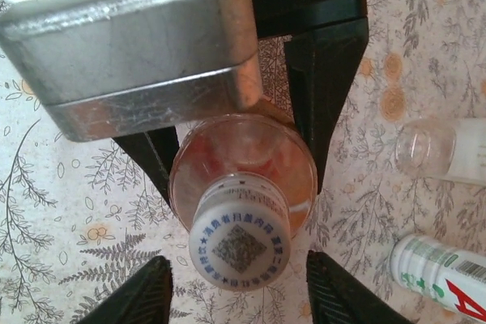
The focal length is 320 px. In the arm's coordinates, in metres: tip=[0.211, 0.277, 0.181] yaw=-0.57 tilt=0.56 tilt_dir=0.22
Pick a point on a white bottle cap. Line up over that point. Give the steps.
White bottle cap: pixel (240, 230)
Going straight down, the gripper lands at: (238, 268)
Gap right in the picture ~ -0.003 m
Gap up in the picture ~ 0.014 m
Picture right, in the arm's axes = (cos(yaw), sin(yaw)) = (cos(-0.57), sin(-0.57)) = (0.842, -0.540)
Picture up, in the arm's axes = (-sin(yaw), cos(yaw)) = (0.540, 0.842)
Move = gap right * picture right + gap up * picture up = -0.003 * (0.842, -0.540) + 0.014 * (0.540, 0.842) = (0.005, 0.013) m
Target = tip + move = (0.211, 0.277) + (0.005, 0.013) = (0.216, 0.290) m
Length of the move = sqrt(0.005**2 + 0.013**2) = 0.014 m
Lined up already (within 0.02 m)? 0.014 < 0.02, so yes
